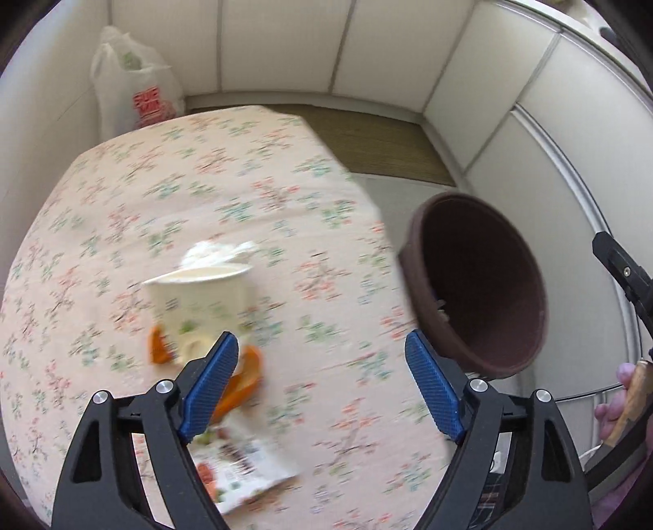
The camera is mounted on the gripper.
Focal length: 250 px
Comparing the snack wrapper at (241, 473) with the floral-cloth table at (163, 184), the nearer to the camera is the snack wrapper.
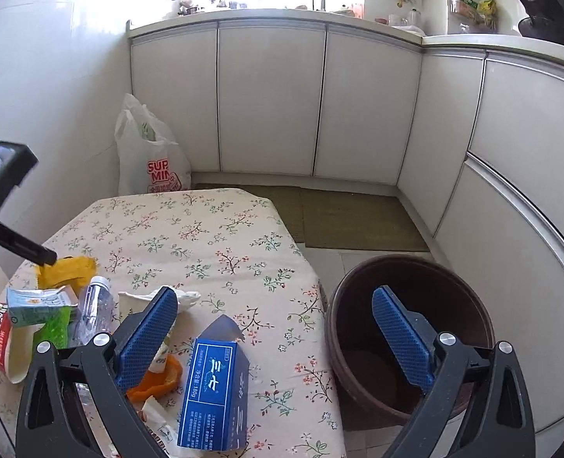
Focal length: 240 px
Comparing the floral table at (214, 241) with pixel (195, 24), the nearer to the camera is the floral table at (214, 241).
